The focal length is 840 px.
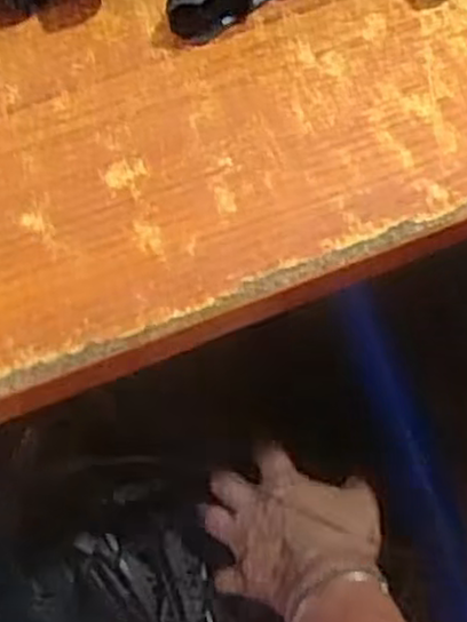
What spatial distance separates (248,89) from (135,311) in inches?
3.35

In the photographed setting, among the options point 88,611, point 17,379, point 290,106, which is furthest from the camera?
point 88,611

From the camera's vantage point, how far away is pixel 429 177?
0.881 feet

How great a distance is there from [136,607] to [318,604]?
22.2cm

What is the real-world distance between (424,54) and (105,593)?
0.48m

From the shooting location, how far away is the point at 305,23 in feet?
0.94

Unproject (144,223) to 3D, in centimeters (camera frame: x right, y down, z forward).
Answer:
(-2.8, -2.8, 26.5)

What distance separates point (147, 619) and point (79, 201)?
43.7 cm

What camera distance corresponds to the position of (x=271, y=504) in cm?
55.4

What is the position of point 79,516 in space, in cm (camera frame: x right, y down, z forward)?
(-11.3, 15.0, 63.1)

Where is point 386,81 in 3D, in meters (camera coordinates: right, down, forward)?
(0.051, -0.077, 0.279)

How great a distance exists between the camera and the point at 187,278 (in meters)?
0.26

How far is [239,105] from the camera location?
0.911ft

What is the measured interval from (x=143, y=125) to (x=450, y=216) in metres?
0.10

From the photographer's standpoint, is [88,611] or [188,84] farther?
[88,611]

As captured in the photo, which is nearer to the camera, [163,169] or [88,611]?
[163,169]

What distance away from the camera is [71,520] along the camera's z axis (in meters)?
0.63

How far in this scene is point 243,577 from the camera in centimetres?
54.5

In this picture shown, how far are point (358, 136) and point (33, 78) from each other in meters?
0.11

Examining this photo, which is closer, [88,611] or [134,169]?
[134,169]

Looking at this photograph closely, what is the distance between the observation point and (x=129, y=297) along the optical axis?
258 millimetres

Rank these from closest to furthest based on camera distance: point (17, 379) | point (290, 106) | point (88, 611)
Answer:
point (17, 379), point (290, 106), point (88, 611)

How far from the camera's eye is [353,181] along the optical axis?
0.27m
